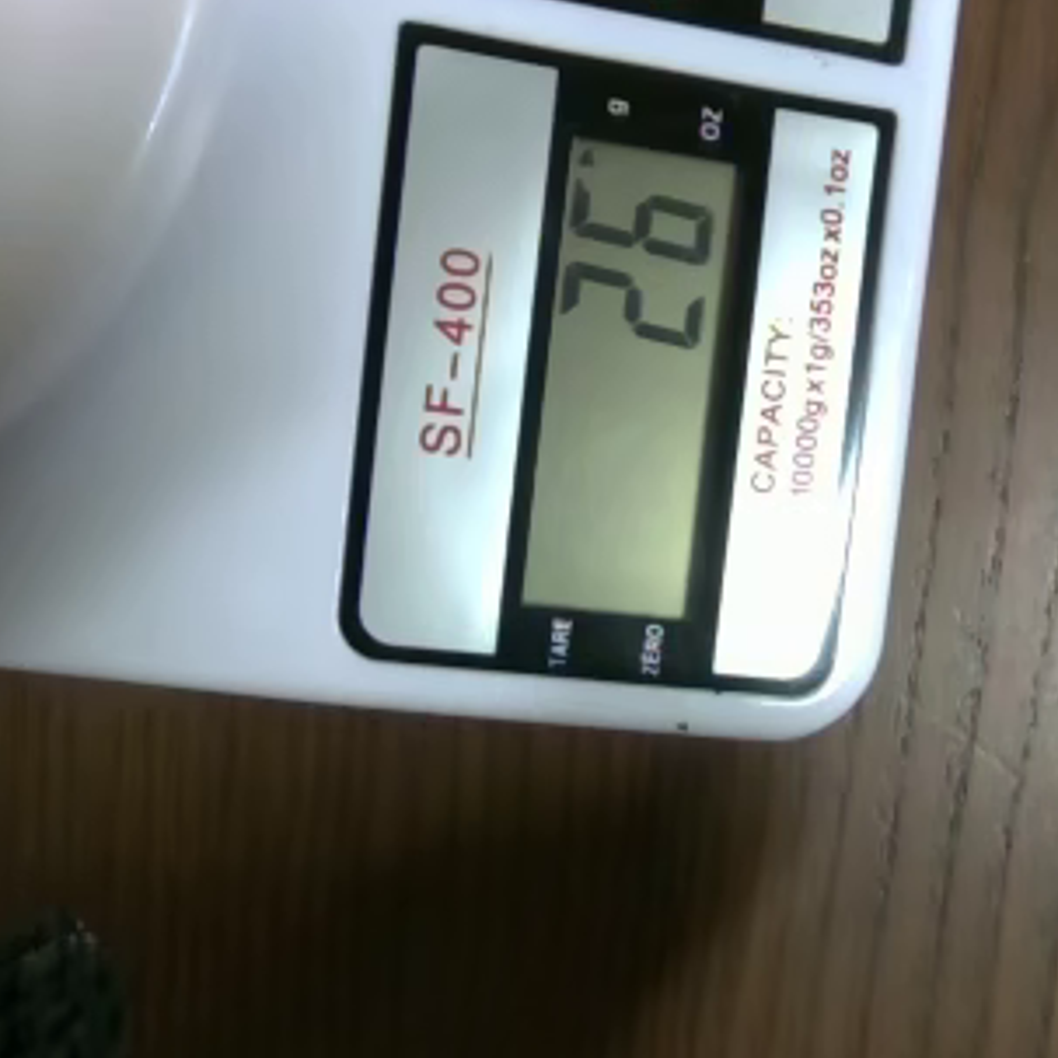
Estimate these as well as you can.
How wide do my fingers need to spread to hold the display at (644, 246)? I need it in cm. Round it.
2 centimeters
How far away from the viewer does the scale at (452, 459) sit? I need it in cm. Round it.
12 centimeters
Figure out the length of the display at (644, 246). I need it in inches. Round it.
2 inches
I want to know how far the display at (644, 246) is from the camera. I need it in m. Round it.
0.13 meters
